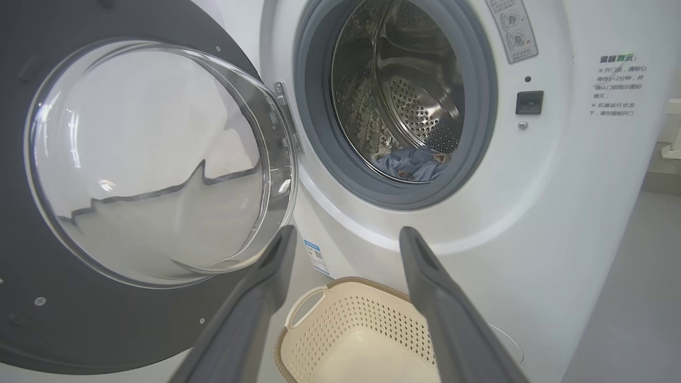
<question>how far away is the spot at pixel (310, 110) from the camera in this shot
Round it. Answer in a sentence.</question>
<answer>From where the picture was taken, the spot at pixel (310, 110) is about 50 cm away.</answer>
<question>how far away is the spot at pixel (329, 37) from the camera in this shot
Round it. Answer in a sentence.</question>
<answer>From where the picture was taken, the spot at pixel (329, 37) is about 44 cm away.</answer>
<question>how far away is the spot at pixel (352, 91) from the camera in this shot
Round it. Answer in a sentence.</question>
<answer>From where the picture was taken, the spot at pixel (352, 91) is about 72 cm away.</answer>
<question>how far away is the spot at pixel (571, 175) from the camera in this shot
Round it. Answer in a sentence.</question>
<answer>From where the picture was taken, the spot at pixel (571, 175) is about 25 cm away.</answer>
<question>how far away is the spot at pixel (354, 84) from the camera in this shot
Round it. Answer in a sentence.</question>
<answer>From where the picture was taken, the spot at pixel (354, 84) is about 72 cm away.</answer>
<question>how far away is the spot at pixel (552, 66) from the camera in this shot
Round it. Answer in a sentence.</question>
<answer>From where the picture was taken, the spot at pixel (552, 66) is about 23 cm away.</answer>
